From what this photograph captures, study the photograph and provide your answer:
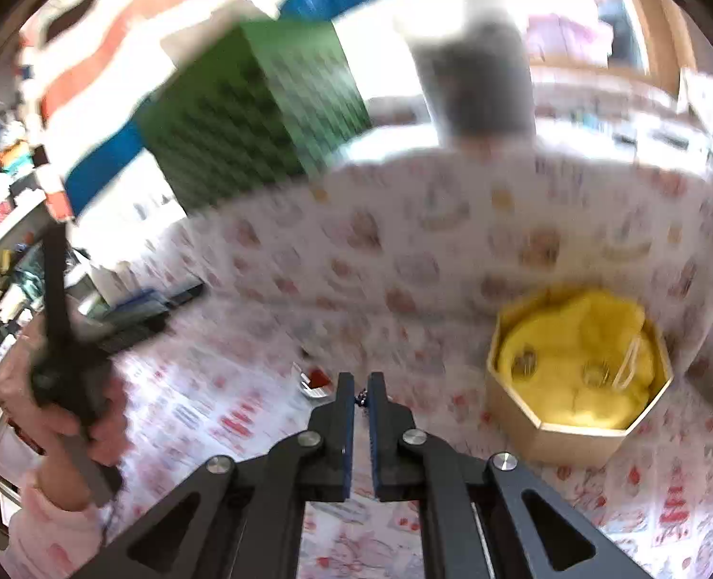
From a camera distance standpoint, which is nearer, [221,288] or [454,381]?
[454,381]

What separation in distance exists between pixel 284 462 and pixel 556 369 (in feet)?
0.557

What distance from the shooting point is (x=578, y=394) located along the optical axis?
0.409ft

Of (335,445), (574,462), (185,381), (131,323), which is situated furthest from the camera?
(185,381)

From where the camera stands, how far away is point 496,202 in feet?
0.530

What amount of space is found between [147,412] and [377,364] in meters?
0.265

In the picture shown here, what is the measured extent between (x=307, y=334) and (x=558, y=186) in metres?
0.244

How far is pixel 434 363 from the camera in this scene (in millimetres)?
209

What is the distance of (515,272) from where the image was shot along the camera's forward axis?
0.617 ft

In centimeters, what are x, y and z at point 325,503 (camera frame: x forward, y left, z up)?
(14.2, 1.9, -13.0)

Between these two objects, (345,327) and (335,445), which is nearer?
(335,445)

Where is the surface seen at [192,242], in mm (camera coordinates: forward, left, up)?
(339, 215, 64)

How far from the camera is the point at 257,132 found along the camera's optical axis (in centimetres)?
17.2

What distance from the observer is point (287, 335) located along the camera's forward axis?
0.933ft

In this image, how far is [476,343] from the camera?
0.211 metres

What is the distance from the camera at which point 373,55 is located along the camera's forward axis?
223mm

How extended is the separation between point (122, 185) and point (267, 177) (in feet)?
1.345

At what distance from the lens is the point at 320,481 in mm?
61

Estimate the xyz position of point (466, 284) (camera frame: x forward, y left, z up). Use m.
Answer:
(0.214, -0.084, 0.004)

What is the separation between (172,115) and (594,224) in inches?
12.75

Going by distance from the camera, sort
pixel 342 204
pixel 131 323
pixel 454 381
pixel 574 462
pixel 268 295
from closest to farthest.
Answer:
pixel 574 462, pixel 131 323, pixel 454 381, pixel 342 204, pixel 268 295

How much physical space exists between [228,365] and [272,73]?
0.262 m
